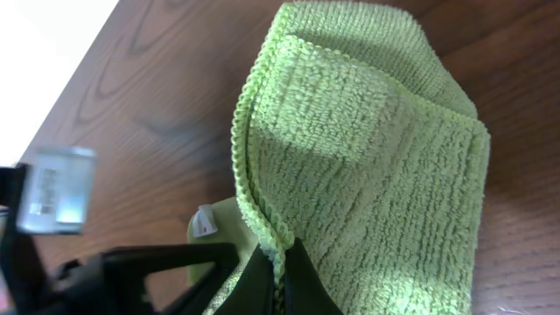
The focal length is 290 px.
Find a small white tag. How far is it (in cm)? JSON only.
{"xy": [205, 227], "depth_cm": 21.3}
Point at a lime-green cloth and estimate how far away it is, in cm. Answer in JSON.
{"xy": [360, 138], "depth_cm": 13.0}
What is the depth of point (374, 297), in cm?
12.1
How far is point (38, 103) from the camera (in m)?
0.56
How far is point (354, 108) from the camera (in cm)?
13.2
